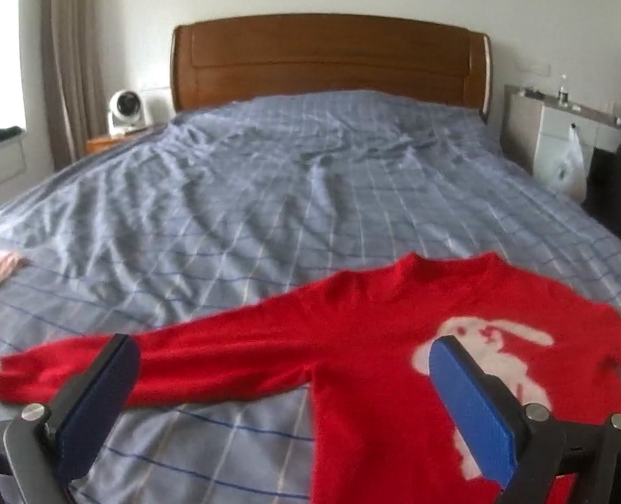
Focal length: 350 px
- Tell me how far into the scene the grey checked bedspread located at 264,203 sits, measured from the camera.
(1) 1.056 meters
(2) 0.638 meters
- 2
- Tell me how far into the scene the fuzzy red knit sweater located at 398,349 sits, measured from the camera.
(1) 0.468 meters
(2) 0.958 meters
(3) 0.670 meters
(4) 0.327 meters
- 4
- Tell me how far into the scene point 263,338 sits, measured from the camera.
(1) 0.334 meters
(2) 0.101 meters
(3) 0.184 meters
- 1
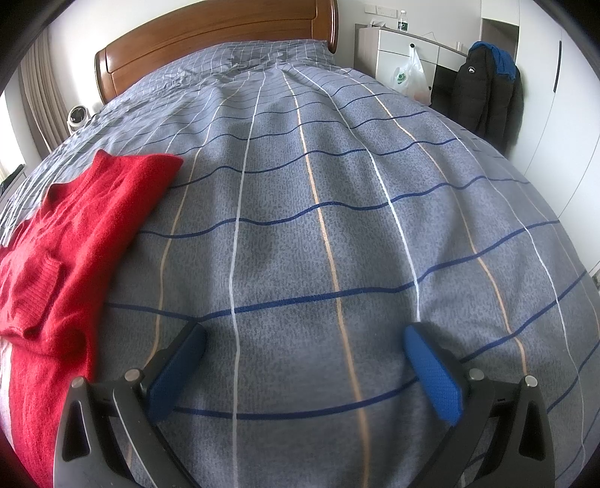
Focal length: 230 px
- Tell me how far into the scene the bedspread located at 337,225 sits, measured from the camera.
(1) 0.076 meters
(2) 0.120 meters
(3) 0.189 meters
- 2
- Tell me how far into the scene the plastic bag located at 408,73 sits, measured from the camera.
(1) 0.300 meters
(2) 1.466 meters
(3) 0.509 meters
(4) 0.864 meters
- 4
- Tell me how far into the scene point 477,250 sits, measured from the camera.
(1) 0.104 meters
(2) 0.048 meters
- 1
